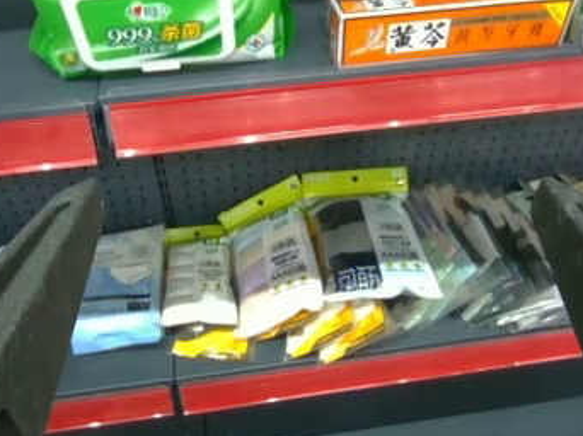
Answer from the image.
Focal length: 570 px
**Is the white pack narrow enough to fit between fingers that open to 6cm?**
no

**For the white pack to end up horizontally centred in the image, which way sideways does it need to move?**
right

